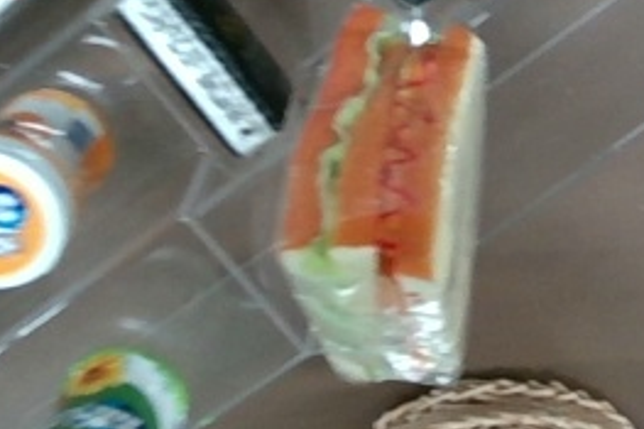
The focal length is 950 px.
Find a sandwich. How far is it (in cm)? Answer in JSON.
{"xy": [388, 189], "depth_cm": 26.8}
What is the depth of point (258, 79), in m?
0.364
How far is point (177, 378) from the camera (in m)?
0.379
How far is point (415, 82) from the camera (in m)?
0.307
